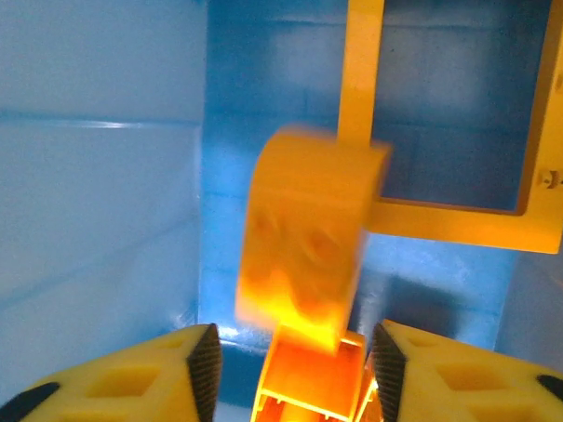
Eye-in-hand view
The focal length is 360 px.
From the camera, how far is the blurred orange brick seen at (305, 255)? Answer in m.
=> 0.096 m
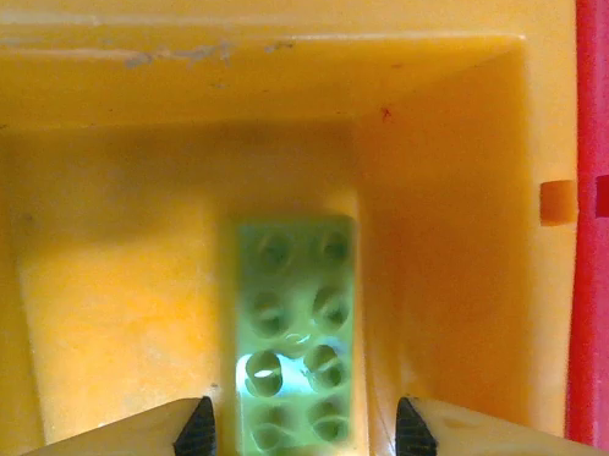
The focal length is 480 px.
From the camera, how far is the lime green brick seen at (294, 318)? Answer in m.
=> 0.126 m
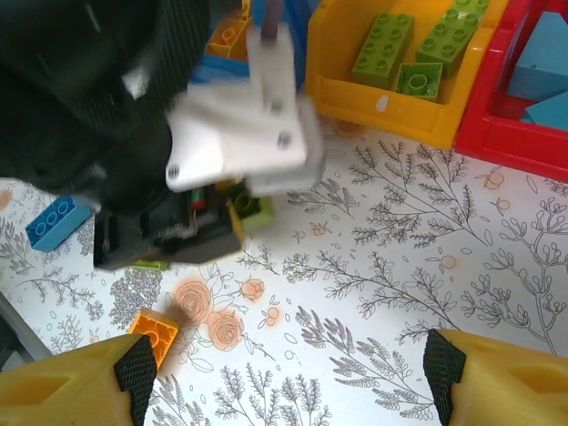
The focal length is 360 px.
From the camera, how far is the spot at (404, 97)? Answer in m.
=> 0.244 m
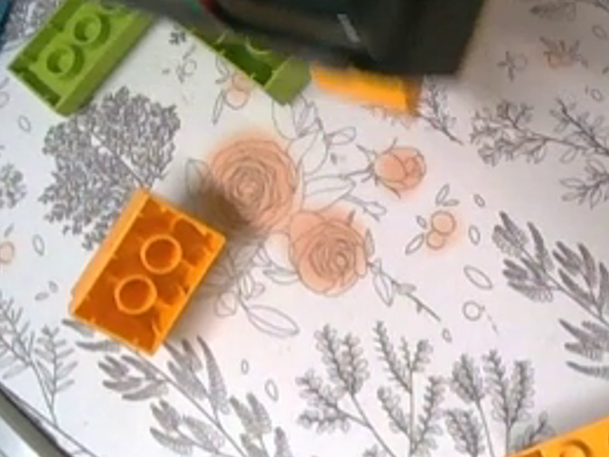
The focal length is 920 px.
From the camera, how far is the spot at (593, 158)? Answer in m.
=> 0.304 m
